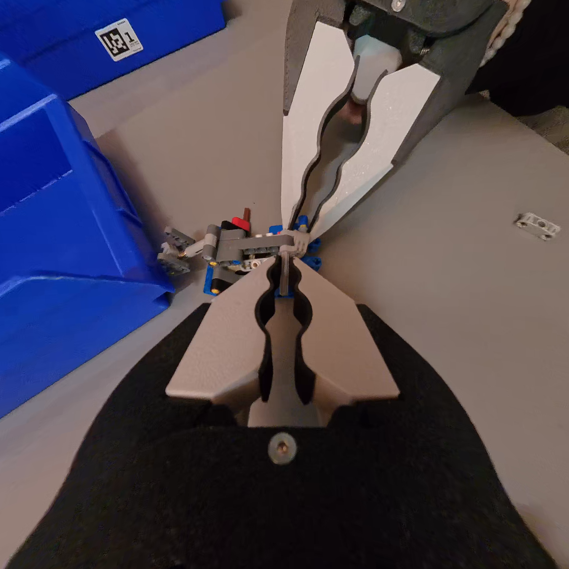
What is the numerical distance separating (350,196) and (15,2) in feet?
1.26

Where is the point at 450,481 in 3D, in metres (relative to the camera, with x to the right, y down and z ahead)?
(0.032, 0.038, 0.046)

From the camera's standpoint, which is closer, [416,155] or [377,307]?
[377,307]

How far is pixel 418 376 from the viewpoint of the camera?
6.9 centimetres

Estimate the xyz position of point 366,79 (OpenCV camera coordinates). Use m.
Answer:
(0.047, -0.117, 0.137)

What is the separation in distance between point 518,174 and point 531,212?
0.03m

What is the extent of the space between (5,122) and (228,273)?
0.735 ft

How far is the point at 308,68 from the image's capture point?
0.12 metres

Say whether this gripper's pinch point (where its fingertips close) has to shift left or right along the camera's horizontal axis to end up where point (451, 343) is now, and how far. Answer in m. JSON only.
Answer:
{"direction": "right", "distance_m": 0.108}

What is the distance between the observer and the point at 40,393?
0.18 metres

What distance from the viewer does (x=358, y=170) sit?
131 millimetres

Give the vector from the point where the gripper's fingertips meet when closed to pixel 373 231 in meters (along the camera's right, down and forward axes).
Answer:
(0.069, -0.027, 0.031)

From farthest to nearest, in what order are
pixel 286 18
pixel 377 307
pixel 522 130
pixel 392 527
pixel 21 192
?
pixel 286 18 → pixel 21 192 → pixel 522 130 → pixel 377 307 → pixel 392 527

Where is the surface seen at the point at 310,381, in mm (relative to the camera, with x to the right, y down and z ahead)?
(8, 29, 70)

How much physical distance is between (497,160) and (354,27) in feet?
0.50

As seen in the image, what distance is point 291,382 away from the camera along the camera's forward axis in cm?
16.0

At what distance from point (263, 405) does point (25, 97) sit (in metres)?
0.30

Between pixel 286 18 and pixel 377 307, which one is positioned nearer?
pixel 377 307

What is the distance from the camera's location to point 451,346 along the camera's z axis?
154mm

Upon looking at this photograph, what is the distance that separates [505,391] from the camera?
0.14m

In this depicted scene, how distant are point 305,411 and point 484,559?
12.4 centimetres

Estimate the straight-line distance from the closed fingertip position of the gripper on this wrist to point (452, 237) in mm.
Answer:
126

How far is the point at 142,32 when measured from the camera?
11.49 inches

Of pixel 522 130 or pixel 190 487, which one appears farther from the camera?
pixel 522 130

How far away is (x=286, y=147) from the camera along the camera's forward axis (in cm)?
13.5

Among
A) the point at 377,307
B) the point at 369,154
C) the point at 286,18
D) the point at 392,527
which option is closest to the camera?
the point at 392,527

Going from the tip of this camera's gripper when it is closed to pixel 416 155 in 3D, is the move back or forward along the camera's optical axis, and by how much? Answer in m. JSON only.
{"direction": "forward", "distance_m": 0.045}
